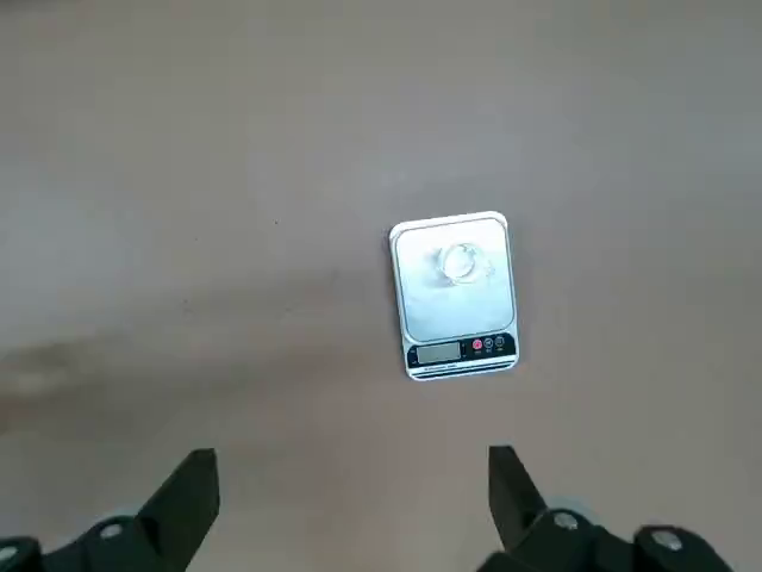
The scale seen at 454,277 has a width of 14.4 centimeters.
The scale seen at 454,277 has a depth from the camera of 56.0 centimeters.
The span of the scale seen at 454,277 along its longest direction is 20.3 centimeters.
